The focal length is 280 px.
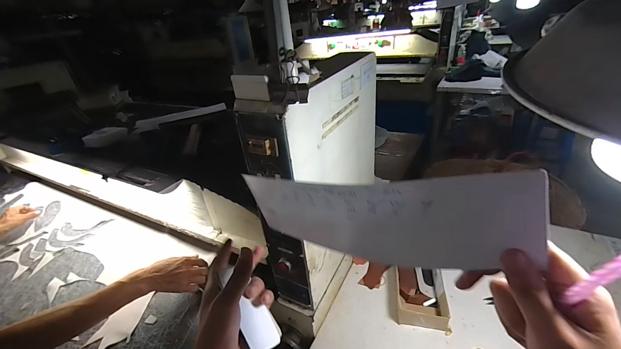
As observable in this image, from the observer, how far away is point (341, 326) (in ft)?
2.320

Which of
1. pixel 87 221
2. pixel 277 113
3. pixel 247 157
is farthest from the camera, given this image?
pixel 87 221

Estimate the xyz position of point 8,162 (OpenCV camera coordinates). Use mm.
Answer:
(-1510, -60, 1385)

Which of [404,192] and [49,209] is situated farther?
[49,209]

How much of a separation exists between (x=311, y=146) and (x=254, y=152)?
0.101 m

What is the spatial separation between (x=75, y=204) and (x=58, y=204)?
12.0 centimetres

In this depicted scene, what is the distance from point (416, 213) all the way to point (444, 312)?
1.944ft

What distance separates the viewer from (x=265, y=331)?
327 millimetres

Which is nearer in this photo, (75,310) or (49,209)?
(75,310)

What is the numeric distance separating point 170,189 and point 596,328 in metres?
0.678

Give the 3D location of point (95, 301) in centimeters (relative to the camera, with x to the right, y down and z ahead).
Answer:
(-41.1, 24.4, 52.9)

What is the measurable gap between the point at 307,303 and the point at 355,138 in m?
0.408

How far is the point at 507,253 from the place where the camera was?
0.215 meters

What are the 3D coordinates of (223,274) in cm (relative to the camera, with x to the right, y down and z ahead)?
(-10.7, 12.3, 34.1)

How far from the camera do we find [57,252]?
34.04 inches

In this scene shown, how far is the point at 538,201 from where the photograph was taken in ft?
0.601

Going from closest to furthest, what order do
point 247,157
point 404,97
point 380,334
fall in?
point 247,157
point 380,334
point 404,97

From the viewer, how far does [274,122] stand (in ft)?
1.333

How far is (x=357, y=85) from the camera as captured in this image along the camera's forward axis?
64.5cm

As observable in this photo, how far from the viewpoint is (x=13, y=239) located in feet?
3.138

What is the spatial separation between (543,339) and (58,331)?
2.290ft

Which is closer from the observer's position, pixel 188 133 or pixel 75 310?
pixel 75 310

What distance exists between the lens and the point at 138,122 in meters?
0.975
